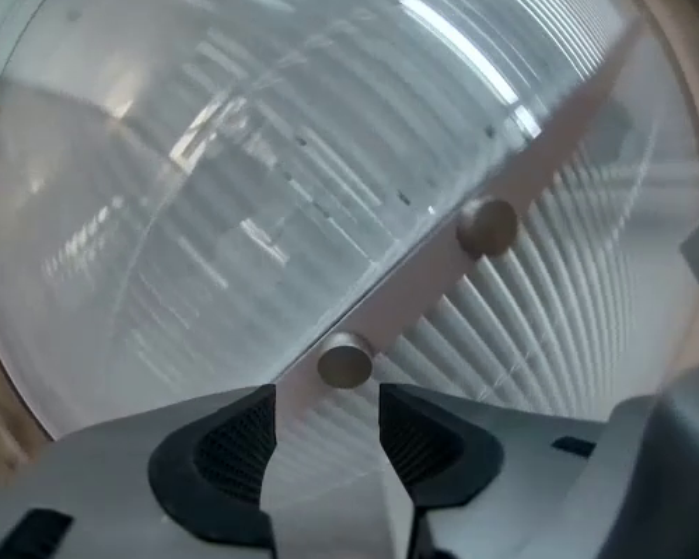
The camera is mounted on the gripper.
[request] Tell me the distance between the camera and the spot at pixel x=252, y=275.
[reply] 0.132 metres
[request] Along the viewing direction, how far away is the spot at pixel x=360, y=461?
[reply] 0.181 metres
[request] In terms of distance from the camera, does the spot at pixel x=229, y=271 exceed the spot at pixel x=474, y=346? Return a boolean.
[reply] False
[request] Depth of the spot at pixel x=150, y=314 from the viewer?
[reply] 0.127 metres
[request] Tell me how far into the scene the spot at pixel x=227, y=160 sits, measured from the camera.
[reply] 0.111 metres
